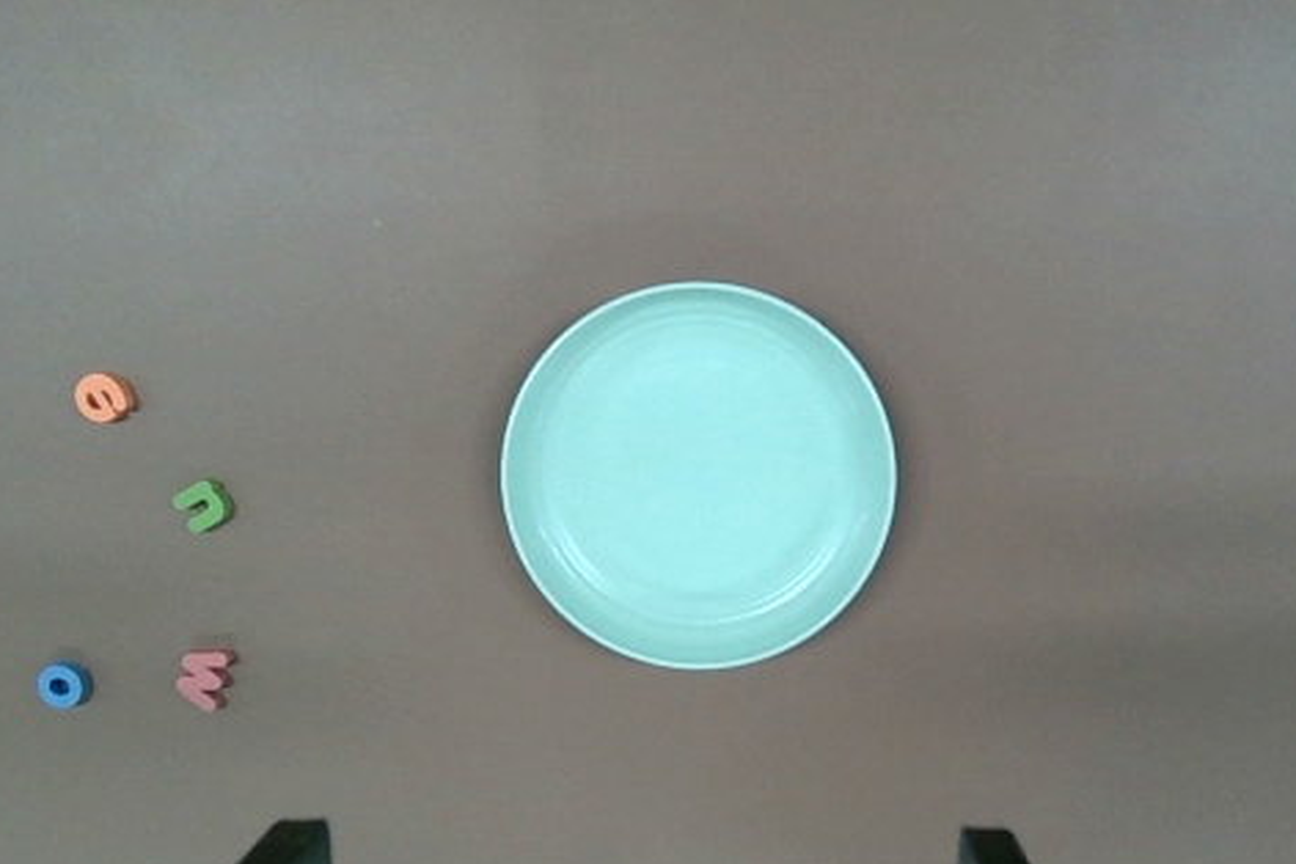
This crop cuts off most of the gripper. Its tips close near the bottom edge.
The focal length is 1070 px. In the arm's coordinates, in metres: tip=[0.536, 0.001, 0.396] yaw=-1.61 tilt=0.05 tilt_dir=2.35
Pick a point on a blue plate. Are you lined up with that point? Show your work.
Blue plate: at (697, 438)
Where the gripper would land: (723, 462)
Offset right in the image ≈ -0.013 m
Offset up in the image ≈ 0.012 m
Image right, in the arm's axes = (cos(yaw), sin(yaw)) = (cos(-1.61), sin(-1.61)) = (-0.039, -0.999)
Image up, in the arm's axes = (-sin(yaw), cos(yaw)) = (0.999, -0.039)
Move = offset right × image right + offset up × image up = -0.013 × (-0.039, -0.999) + 0.012 × (0.999, -0.039) = (0.012, 0.013) m
Target = tip + move = (0.536, 0.001) + (0.012, 0.013) = (0.548, 0.014) m
Distance to move = √(0.012² + 0.013²) = 0.018 m
Lined up (within 0.02 m)? 0.018 < 0.02, so yes
